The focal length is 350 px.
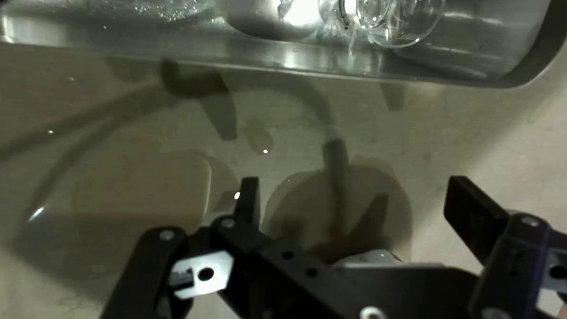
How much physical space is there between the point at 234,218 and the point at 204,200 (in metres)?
0.079

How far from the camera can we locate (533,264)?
8.6 cm

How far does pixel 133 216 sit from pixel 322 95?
12.2 cm

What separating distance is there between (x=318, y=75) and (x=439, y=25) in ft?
0.553

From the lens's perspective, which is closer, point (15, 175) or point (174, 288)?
point (174, 288)

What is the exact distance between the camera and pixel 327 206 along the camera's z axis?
0.208m

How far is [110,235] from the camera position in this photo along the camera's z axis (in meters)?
0.195

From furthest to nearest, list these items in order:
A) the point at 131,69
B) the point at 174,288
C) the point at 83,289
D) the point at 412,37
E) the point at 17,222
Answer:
the point at 412,37, the point at 83,289, the point at 17,222, the point at 131,69, the point at 174,288

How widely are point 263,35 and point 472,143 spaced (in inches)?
8.45

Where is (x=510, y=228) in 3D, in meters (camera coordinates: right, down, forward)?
(0.072, 0.022, 0.108)

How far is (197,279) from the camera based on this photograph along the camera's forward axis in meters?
0.115

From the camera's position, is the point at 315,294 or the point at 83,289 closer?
the point at 315,294

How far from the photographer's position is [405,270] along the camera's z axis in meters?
0.094

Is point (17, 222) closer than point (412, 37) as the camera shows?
Yes

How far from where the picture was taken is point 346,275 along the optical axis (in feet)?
0.281

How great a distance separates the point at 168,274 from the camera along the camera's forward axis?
9.3cm

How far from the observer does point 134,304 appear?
8.2 centimetres

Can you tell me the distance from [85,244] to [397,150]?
18.4 centimetres

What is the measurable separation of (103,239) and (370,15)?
30.0cm

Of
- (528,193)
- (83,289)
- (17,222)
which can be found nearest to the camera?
(17,222)

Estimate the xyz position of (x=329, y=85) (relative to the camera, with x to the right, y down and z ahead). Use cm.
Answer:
(2.4, -3.9, 18.1)

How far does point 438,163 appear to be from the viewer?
8.17 inches

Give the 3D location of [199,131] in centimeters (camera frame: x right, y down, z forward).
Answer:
(-4.3, -1.4, 18.0)
